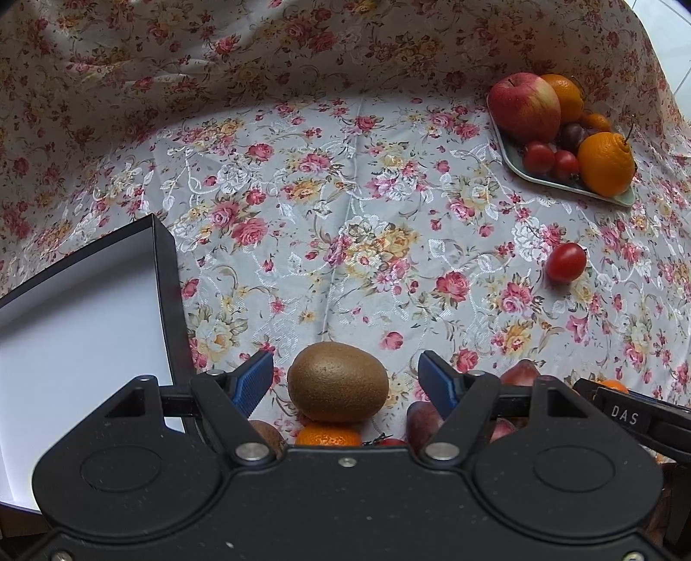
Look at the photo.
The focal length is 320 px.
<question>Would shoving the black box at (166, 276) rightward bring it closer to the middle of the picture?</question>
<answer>yes</answer>
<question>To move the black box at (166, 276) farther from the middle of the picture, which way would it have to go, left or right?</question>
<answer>left</answer>
